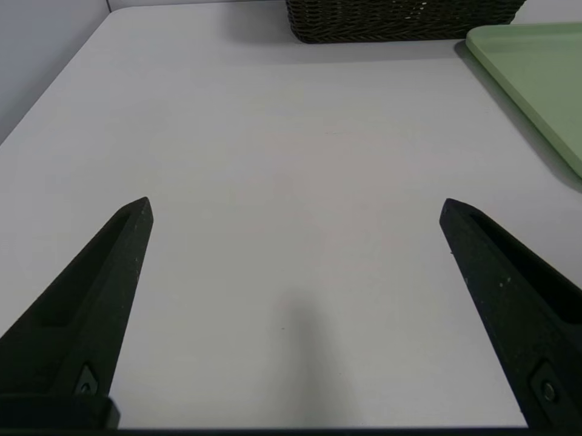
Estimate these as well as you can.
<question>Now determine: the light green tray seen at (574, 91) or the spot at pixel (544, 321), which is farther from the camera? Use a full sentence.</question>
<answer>Checking the light green tray seen at (574, 91) against the spot at pixel (544, 321), the farther from the camera turns out to be the light green tray seen at (574, 91).</answer>
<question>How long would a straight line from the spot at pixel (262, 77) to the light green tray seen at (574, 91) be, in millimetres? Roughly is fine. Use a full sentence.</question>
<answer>The spot at pixel (262, 77) and the light green tray seen at (574, 91) sit about 277 mm from each other.</answer>
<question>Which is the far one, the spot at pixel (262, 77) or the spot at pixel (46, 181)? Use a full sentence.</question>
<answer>For the spot at pixel (262, 77) versus the spot at pixel (46, 181), the deeper object is the spot at pixel (262, 77).</answer>
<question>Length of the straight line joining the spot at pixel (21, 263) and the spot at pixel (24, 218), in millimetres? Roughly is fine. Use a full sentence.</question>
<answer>The spot at pixel (21, 263) and the spot at pixel (24, 218) sit about 42 mm from each other.</answer>
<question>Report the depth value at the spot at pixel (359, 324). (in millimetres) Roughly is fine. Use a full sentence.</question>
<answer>The camera is separated from the spot at pixel (359, 324) by 196 mm.</answer>
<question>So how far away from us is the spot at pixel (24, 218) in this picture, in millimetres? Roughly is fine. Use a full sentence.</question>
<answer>The depth at the spot at pixel (24, 218) is 247 mm.</answer>
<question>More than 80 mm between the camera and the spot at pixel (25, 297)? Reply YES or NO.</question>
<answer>YES.</answer>
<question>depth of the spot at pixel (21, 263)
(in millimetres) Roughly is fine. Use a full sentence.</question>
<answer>Seen from the camera, the spot at pixel (21, 263) lies at a depth of 220 mm.</answer>
